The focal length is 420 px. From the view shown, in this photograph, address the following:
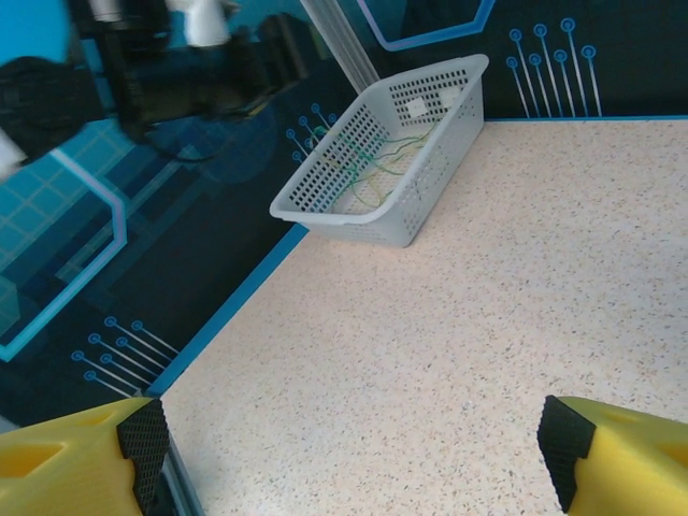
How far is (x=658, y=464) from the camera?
0.062 meters

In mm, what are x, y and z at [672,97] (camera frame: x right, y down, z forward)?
(391, -197, 498)

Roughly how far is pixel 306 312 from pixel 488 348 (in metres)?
0.290

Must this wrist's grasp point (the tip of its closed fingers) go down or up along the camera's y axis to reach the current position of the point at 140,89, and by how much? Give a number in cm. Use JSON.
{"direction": "up", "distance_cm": 16.6}

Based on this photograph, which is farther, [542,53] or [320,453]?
[542,53]

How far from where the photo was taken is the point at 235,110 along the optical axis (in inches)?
15.37

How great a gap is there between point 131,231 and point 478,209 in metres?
0.550

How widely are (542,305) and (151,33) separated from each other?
42.7 centimetres

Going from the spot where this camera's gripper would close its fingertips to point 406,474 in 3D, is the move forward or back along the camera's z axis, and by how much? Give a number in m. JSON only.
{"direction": "forward", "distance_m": 0.303}

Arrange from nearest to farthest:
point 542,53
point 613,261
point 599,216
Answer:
point 613,261 < point 599,216 < point 542,53

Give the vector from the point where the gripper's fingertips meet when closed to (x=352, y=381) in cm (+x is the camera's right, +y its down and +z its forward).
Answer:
(0.6, 10.8, 41.1)

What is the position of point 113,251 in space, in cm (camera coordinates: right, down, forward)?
(-38.0, -1.9, 68.4)

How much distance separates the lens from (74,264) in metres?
0.658

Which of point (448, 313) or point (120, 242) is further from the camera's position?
point (120, 242)

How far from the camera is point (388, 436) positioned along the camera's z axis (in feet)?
1.416

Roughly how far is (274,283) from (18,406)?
1.463ft

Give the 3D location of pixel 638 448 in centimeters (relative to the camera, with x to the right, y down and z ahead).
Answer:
(4.6, 3.0, 6.6)

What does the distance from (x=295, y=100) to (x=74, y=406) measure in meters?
0.668

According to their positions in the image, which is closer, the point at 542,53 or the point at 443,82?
the point at 542,53

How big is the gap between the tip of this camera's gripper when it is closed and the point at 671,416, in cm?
34.0

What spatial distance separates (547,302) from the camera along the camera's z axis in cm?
43.0

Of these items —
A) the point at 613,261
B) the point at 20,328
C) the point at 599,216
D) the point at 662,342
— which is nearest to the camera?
the point at 662,342

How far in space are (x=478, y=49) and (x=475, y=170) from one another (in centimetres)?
18.3

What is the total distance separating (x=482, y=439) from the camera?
379 millimetres

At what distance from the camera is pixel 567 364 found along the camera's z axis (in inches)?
14.97

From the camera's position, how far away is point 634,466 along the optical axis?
65 mm

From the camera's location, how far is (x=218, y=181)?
2.472ft
